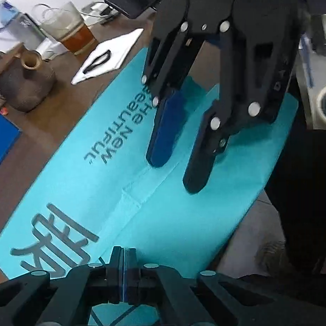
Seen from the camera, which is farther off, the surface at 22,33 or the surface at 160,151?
the surface at 22,33
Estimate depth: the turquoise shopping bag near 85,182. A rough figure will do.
195 millimeters
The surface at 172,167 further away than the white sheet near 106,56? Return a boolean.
false
